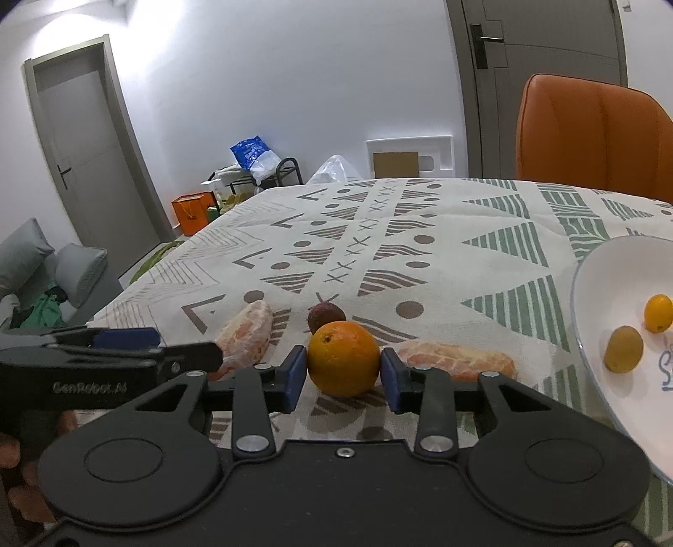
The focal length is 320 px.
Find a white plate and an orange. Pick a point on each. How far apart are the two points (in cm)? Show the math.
White plate: pixel (606, 291), depth ~ 15.2 cm
Orange: pixel (344, 363), depth ~ 13.0 cm
Offset across the image ~ 17.3 cm
Depth offset = 15.2 - 13.0 = 2.2 cm
Distance = sqrt(offset across the image**2 + depth offset**2) = sqrt(17.3**2 + 2.2**2) = 17.4 cm
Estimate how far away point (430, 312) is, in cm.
20.6
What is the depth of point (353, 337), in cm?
13.5
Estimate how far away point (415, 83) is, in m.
1.31
